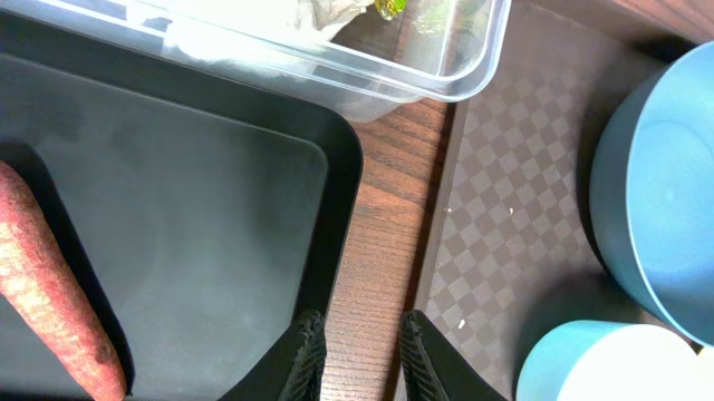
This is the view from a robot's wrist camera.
> which way sideways does the pale blue bowl at (653,165) need to go in the picture to line up with the gripper?
Left.
> If the black tray at (190,172) stays put, which way does the pale blue bowl at (653,165) go to reach it, right or left?
Left.
